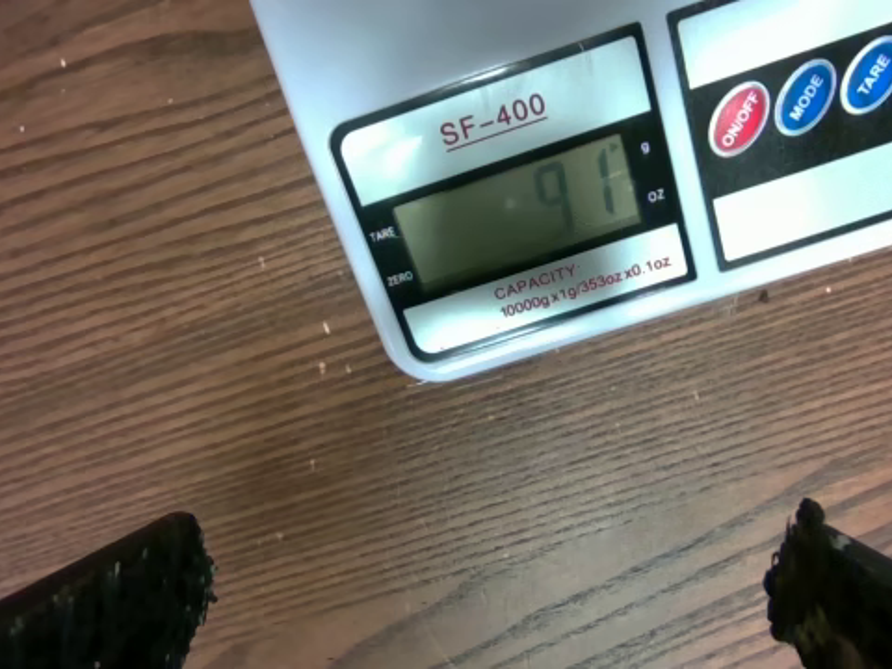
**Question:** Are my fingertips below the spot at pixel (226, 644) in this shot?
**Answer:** No.

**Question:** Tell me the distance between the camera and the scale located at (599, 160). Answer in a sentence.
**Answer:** The scale located at (599, 160) lies at roughly 13.0 centimeters from the camera.

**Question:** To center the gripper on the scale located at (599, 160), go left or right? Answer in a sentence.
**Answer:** The side of the gripper that the scale located at (599, 160) is on is the right.

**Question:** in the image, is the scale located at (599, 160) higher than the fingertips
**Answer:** Yes.

